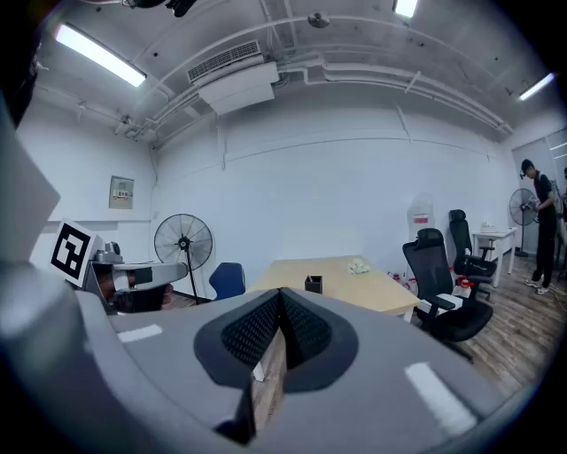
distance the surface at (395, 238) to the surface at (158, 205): 3.8 meters
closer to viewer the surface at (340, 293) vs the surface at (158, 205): the surface at (340, 293)
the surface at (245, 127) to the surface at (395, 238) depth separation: 0.4 meters
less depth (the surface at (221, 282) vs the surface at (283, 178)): the surface at (221, 282)
